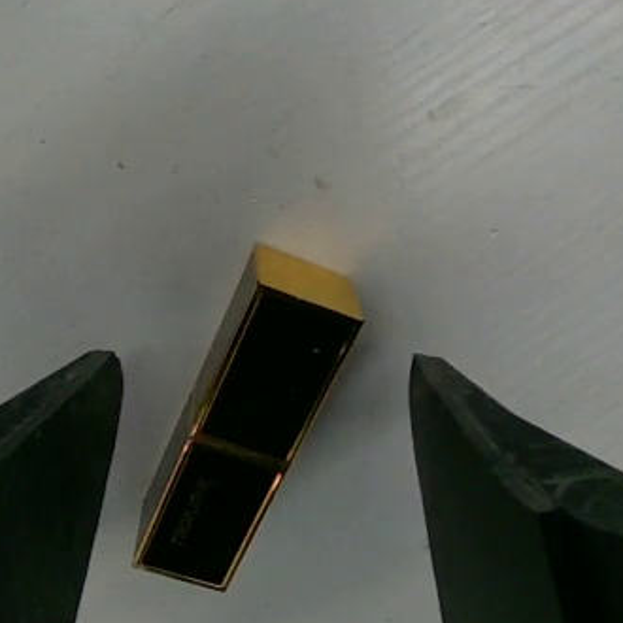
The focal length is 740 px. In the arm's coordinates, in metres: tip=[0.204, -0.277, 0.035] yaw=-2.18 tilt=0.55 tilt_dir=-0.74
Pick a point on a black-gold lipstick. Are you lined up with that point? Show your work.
Black-gold lipstick: pixel (252, 416)
Going straight down, the gripper lands at: (261, 370)
Gap right in the image ≈ -0.003 m
Gap up in the image ≈ -0.010 m
Image right, in the arm's axes = (cos(yaw), sin(yaw)) = (cos(-2.18), sin(-2.18)) = (-0.572, -0.820)
Image up, in the arm's axes = (-sin(yaw), cos(yaw)) = (0.820, -0.572)
Move = gap right × image right + gap up × image up = -0.003 × (-0.572, -0.820) + (-0.010) × (0.820, -0.572) = (-0.006, 0.008) m
Target = tip + move = (0.204, -0.277) + (-0.006, 0.008) = (0.198, -0.269) m
Length of the move = √((-0.006)² + 0.008²) = 0.010 m
Lined up (within 0.02 m)? 0.010 < 0.02, so yes
